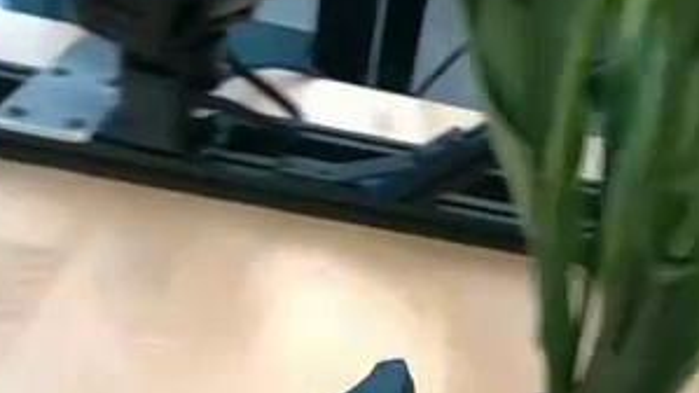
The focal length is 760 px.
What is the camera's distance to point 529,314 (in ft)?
1.332

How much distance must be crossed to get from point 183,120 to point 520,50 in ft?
1.208

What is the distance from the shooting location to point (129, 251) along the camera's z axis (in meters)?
0.416

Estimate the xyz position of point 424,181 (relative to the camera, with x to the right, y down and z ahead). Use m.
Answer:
(0.044, -0.008, 0.439)

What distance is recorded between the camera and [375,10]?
3.274 feet

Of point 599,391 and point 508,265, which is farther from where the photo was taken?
point 508,265

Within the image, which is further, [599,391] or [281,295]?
[281,295]

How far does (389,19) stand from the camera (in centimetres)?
103.0

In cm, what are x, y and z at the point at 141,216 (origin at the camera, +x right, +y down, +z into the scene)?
(-11.0, 1.2, 44.2)

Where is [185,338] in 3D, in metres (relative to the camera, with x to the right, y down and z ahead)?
(-0.074, 0.067, 0.367)

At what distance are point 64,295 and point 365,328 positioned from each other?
141 millimetres

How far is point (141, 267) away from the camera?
1.332ft

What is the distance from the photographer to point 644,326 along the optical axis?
0.341 feet

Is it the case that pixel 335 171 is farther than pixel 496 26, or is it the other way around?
pixel 335 171

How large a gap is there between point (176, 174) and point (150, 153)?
0.017 meters

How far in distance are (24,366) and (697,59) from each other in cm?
32.5

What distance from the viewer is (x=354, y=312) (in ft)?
1.289

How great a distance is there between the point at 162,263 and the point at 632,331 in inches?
13.12

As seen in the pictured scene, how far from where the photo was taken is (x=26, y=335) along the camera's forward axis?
1.181ft

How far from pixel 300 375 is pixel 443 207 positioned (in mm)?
146

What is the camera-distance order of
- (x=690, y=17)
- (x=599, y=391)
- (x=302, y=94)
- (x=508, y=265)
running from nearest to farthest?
1. (x=690, y=17)
2. (x=599, y=391)
3. (x=508, y=265)
4. (x=302, y=94)

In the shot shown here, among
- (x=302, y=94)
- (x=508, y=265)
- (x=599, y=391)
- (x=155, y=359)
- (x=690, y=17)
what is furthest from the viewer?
(x=302, y=94)

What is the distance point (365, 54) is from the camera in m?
1.029
